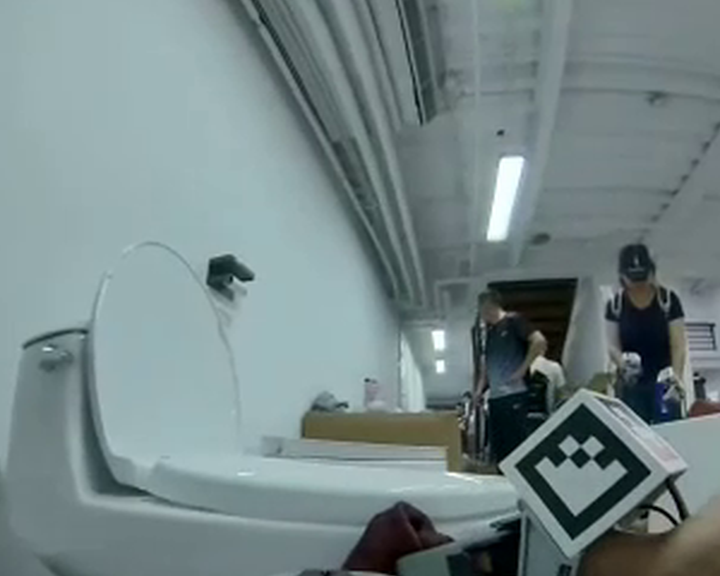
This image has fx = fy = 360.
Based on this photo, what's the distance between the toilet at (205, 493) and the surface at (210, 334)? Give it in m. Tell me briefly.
~0.45 m
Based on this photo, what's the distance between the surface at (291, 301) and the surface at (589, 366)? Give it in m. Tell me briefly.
~4.29 m
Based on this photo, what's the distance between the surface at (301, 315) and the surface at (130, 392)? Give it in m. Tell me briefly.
~1.60 m
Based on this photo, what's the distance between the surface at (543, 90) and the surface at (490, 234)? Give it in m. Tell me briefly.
~1.58 m
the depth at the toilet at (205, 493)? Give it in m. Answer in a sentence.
The toilet at (205, 493) sits about 0.29 m away.
